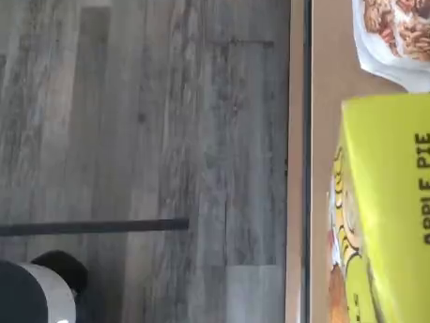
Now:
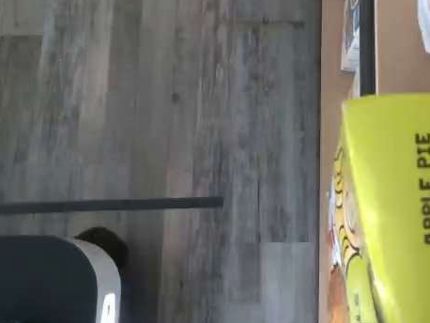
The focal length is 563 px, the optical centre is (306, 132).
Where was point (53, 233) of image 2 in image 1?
[8, 258]
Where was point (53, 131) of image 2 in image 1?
[14, 152]
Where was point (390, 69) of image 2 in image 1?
[325, 86]
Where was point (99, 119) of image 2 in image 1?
[63, 140]
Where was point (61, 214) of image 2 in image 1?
[21, 237]
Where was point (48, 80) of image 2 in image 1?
[11, 99]
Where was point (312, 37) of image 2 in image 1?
[281, 57]
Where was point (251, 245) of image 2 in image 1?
[217, 268]
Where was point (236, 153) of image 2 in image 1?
[203, 173]
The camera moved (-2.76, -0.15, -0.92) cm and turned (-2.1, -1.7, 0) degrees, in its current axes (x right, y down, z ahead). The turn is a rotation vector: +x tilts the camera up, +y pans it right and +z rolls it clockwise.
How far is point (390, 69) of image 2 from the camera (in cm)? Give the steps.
In image 1: (325, 86)
Lens distortion: small
Without the rotation = (325, 86) rotated by (2.1, 1.7, 0) degrees = (342, 65)
Shift in x = 342 − 390 = -48 px
Pixels from centre = 342 − 306 = 36 px
Depth = (focal length × move right − pixels from centre × move ahead) / shift = (563 × (-2.76) − 36 × (-0.92)) / (-48) = (-1553.88 − (-33.12)) / (-48) = -1520.76 / (-48) = 31.7 cm
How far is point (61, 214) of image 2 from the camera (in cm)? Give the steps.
In image 1: (21, 237)
Lens distortion: small
Without the rotation = (21, 237) rotated by (2.1, 1.7, 0) degrees = (43, 214)
Shift in x = 43 − 61 = -18 px
Pixels from centre = 43 − 306 = -263 px
Depth = (focal length × move right − pixels from centre × move ahead) / shift = (563 × (-2.76) − (-263) × (-0.92)) / (-18) = (-1553.88 − 241.96) / (-18) = -1795.84 / (-18) = 99.8 cm
